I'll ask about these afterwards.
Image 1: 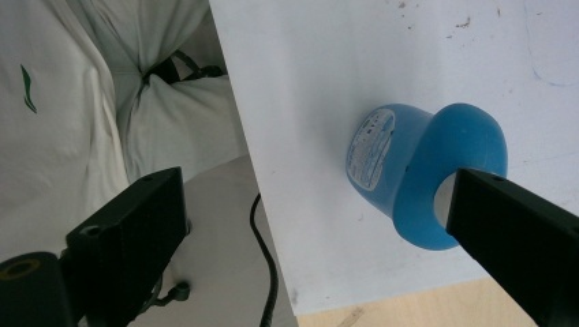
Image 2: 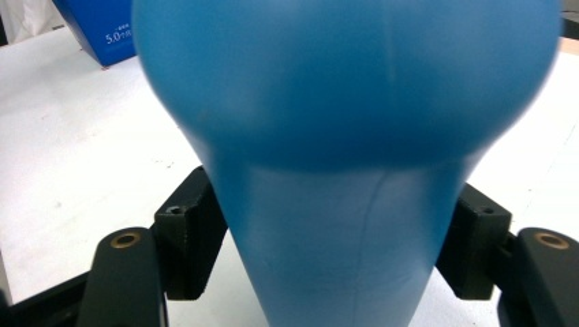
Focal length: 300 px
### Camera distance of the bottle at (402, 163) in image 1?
0.171m

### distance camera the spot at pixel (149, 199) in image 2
0.223m

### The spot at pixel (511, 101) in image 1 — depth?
0.302m

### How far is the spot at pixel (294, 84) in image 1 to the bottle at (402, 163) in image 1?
0.166m

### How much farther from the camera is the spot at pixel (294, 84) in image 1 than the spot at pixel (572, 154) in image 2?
0.085m

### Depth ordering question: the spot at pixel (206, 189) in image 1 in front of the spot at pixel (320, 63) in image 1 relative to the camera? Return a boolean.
false

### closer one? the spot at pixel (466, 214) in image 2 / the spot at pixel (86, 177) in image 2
the spot at pixel (466, 214) in image 2

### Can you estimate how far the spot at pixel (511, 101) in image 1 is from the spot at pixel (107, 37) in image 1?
0.506m

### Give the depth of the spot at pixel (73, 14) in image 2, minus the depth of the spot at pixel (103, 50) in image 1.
-0.069m

